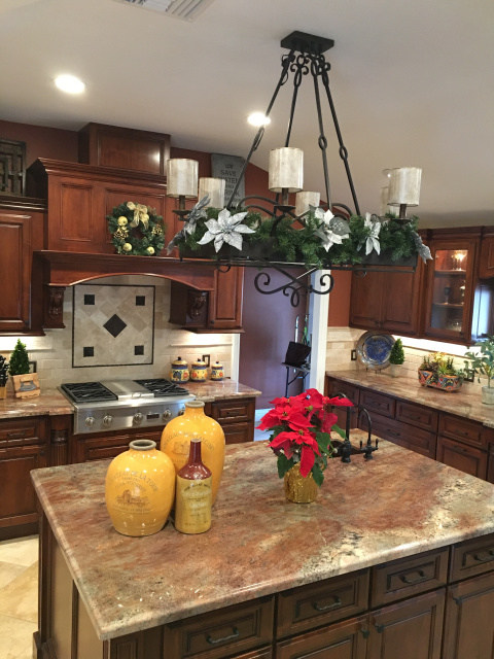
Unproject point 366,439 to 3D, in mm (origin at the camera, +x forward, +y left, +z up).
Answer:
(3266, -716, -655)

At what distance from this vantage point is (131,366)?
181 inches

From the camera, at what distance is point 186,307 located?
4.46m

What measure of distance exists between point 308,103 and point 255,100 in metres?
0.33

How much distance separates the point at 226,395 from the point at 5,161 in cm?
235

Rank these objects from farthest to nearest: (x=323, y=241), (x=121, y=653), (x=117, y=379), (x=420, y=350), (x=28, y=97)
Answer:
(x=420, y=350)
(x=117, y=379)
(x=28, y=97)
(x=323, y=241)
(x=121, y=653)

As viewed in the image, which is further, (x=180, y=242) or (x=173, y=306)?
(x=173, y=306)

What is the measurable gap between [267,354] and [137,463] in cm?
484

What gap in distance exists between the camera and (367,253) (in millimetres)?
2004

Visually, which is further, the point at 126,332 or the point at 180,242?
the point at 126,332

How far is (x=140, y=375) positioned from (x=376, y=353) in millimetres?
2471

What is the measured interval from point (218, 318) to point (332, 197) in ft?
5.19

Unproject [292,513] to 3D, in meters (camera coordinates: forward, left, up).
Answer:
(2.19, -0.18, -0.74)

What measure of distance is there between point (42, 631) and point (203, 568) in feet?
4.22

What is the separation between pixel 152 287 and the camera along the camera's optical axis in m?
4.62

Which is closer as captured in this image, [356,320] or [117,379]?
[117,379]

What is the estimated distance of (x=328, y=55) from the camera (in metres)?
2.72

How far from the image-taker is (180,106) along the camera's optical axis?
3.59 metres

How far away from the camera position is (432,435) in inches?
176

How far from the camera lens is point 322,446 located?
2.19 m

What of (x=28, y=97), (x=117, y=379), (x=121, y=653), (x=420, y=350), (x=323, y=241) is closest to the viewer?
(x=121, y=653)

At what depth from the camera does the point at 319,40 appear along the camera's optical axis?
8.34 ft

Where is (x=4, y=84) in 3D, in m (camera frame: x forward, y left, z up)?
(3.34, 1.48, 1.50)
